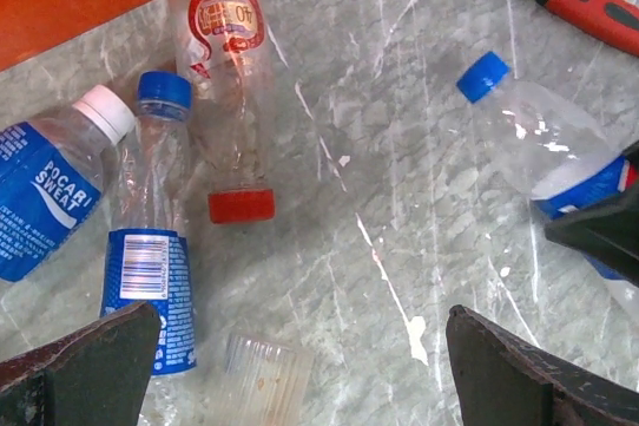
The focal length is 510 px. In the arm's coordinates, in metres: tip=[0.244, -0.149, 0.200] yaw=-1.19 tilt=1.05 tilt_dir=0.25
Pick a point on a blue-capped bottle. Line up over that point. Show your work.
Blue-capped bottle: pixel (147, 276)
Going straight down, the gripper lands at: (249, 320)
Offset right in the image ≈ -0.057 m
Offset up in the image ≈ 0.021 m
Image right, in the arm's axes = (cos(yaw), sin(yaw)) = (cos(-1.19), sin(-1.19)) = (0.372, -0.928)
Image up, in the arm's axes = (-sin(yaw), cos(yaw)) = (0.928, 0.372)
Move = offset right · image right + offset up · image up = -0.057 · (0.372, -0.928) + 0.021 · (0.928, 0.372) = (-0.002, 0.061) m
Target = tip + move = (0.244, -0.149) + (-0.002, 0.061) = (0.242, -0.088) m
Distance to move = √((-0.002)² + 0.061²) = 0.061 m
Lined up before the move (within 0.02 m)? 0.061 ≥ 0.02, so no
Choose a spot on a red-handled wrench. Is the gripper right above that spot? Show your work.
Red-handled wrench: pixel (581, 1)
Going straight down, the gripper lands at: (249, 320)
Offset right in the image ≈ 0.244 m
Offset up in the image ≈ 0.247 m
Image right, in the arm's axes = (cos(yaw), sin(yaw)) = (cos(-1.19), sin(-1.19)) = (0.372, -0.928)
Image up, in the arm's axes = (-sin(yaw), cos(yaw)) = (0.928, 0.372)
Move = offset right · image right + offset up · image up = 0.244 · (0.372, -0.928) + 0.247 · (0.928, 0.372) = (0.320, -0.135) m
Target = tip + move = (0.244, -0.149) + (0.320, -0.135) = (0.564, -0.284) m
Distance to move = √(0.320² + (-0.135)²) = 0.347 m
Lined up (within 0.02 m)? 0.347 ≥ 0.02, so no
